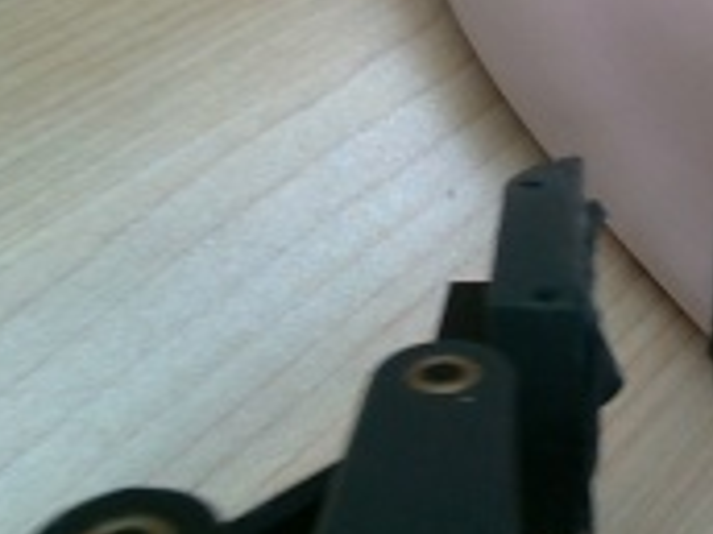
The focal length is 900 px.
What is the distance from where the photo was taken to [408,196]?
0.15m

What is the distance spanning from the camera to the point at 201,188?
0.15m

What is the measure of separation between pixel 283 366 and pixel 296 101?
0.04 metres

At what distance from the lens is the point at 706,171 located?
0.12 meters

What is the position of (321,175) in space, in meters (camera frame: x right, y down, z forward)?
(-0.005, -0.015, 0.153)

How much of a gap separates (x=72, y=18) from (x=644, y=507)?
122 millimetres

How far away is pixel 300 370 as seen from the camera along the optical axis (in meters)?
0.14

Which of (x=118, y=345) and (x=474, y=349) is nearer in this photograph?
(x=474, y=349)

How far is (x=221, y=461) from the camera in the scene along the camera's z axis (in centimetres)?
14.0

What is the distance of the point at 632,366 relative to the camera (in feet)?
0.48

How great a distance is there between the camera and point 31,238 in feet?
0.48

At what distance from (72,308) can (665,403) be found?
3.67 inches

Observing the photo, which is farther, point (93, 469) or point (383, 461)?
point (93, 469)

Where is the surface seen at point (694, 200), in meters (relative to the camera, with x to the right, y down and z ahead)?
(0.048, -0.009, 0.122)

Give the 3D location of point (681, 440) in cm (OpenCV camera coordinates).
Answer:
(5.4, 2.9, 14.4)

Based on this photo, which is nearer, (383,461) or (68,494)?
(383,461)

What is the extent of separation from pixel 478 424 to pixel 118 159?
9.9 cm

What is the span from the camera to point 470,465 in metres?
0.06

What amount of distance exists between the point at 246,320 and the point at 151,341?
0.01 m

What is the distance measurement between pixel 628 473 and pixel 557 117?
60 millimetres

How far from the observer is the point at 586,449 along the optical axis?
0.08 meters
